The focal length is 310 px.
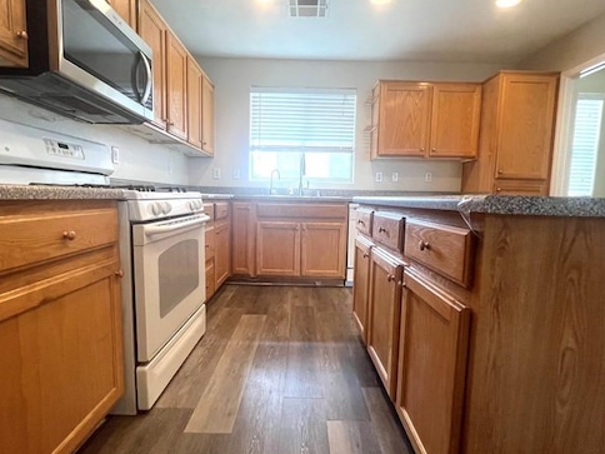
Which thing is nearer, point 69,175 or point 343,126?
point 69,175

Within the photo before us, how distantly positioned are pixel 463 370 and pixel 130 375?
1.24m

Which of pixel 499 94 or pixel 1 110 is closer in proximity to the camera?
pixel 1 110

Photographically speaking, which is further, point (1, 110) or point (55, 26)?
point (1, 110)

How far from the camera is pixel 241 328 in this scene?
2171 mm

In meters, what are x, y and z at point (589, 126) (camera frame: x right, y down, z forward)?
(3.47, -1.21, 3.83)

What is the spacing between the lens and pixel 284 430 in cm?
122

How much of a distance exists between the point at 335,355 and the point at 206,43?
3233 mm

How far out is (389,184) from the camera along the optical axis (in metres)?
3.80

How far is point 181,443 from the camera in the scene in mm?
1145

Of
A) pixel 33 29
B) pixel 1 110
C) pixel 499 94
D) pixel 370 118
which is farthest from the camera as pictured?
pixel 370 118

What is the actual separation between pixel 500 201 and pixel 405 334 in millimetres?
625

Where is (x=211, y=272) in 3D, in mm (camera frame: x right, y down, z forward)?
(-757, 375, 2609)

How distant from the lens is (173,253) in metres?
1.57

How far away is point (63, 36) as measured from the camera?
1176 mm

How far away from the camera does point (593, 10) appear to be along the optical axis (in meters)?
2.60

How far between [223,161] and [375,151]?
5.85ft

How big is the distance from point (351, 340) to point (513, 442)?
134 centimetres

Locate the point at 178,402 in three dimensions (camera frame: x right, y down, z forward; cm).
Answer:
(-55, 77, 138)

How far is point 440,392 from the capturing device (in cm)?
83

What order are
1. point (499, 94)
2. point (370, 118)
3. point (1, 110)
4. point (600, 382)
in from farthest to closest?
point (370, 118)
point (499, 94)
point (1, 110)
point (600, 382)

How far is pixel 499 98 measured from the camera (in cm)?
316

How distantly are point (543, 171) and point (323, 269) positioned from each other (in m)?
2.44
